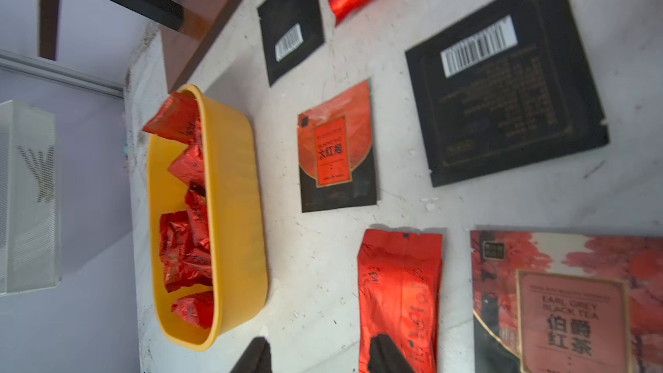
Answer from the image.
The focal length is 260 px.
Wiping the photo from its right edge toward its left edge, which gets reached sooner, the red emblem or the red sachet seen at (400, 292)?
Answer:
the red emblem
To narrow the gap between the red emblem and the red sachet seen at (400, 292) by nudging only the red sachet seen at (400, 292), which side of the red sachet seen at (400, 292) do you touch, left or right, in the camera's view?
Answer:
left
